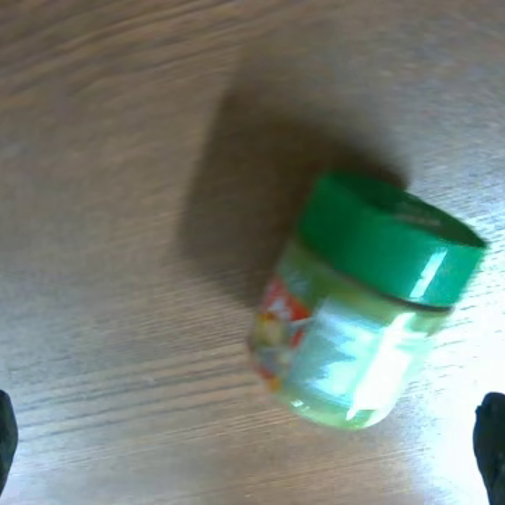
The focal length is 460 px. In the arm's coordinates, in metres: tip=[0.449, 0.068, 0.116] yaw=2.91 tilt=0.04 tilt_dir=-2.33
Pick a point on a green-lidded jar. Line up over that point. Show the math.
Green-lidded jar: at (379, 261)
Spot straight below the gripper: (236, 226)
Gap right in the image ≈ 0.045 m
Gap up in the image ≈ 0.011 m (measured in the arm's xy plane; from this camera angle, the point appears below the landing spot)
Image right, in the arm's axes = (cos(yaw), sin(yaw)) = (cos(2.91), sin(2.91)) = (-0.973, 0.230)
Image up, in the arm's axes = (-sin(yaw), cos(yaw)) = (-0.230, -0.973)
Move = gap right × image right + gap up × image up = 0.045 × (-0.973, 0.230) + 0.011 × (-0.230, -0.973) = (-0.046, 0.000) m
Goal = tip + move = (0.449, 0.068) + (-0.046, 0.000) = (0.403, 0.068) m
Distance to move = √((-0.046)² + 0.000²) = 0.046 m
Lined up before the move (within 0.02 m)? 0.046 ≥ 0.02, so no
